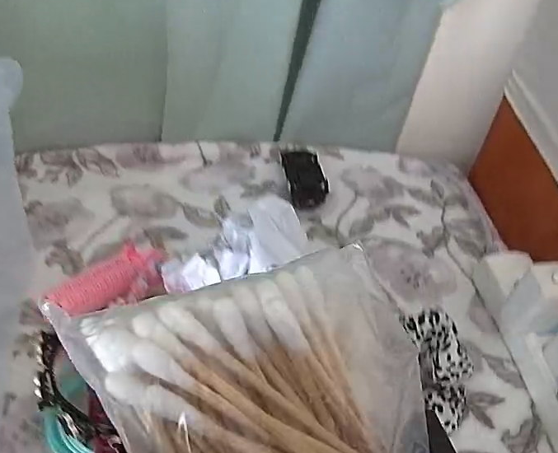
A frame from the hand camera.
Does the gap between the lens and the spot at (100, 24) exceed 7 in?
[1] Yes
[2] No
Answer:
1
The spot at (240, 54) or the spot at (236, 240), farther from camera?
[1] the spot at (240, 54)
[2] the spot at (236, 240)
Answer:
1
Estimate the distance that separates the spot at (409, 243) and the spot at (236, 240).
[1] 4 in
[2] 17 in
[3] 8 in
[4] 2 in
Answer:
3
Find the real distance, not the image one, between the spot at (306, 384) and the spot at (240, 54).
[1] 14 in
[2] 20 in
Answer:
1
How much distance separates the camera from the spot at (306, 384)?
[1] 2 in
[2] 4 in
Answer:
2
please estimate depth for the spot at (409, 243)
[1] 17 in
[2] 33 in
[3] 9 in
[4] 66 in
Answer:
1
